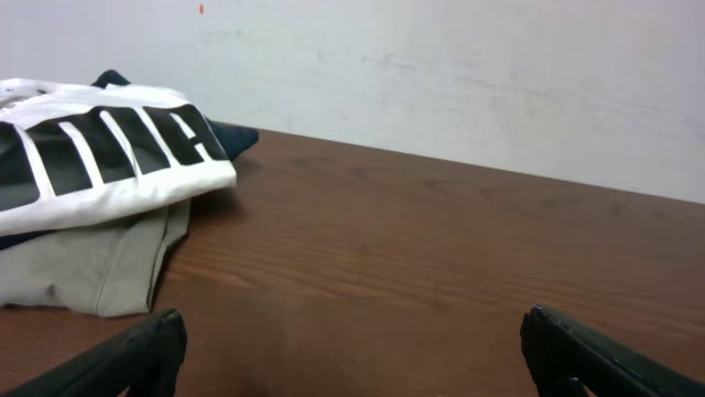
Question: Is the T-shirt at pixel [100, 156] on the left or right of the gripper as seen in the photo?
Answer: Left.

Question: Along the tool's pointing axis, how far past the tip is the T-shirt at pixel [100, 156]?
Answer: About 18.3cm.

